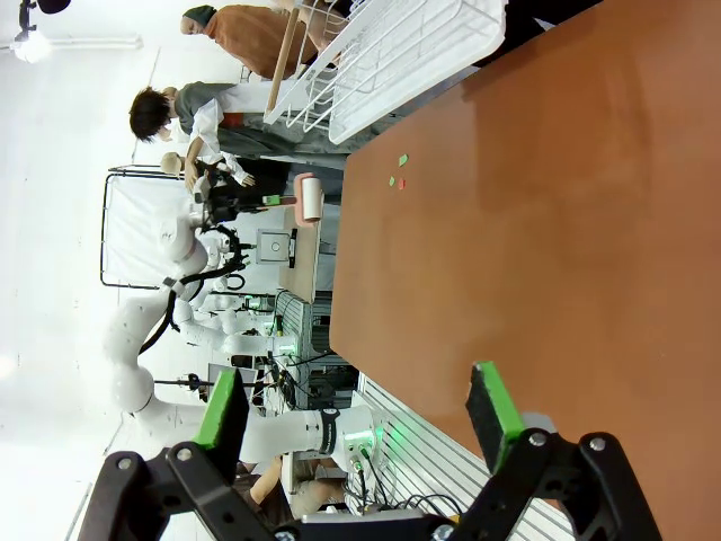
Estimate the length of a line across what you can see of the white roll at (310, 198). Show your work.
Actual size ≈ 11.0 cm
Opposite edges: (310, 177), (312, 221)
Size in pixels = √((312 − 310)² + (221 − 177)²) = 44 px
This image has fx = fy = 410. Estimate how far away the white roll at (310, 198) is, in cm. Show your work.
Depth = focal length × actual size ÷ size in pixels = 410 × 11.0 ÷ 44 = 102.5 cm
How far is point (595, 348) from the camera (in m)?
0.387
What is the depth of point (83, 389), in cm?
274.6
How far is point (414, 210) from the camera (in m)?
0.861
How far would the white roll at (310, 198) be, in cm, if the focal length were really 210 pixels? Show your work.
Depth = focal length × actual size ÷ size in pixels = 210 × 11.0 ÷ 44 = 52.5 cm
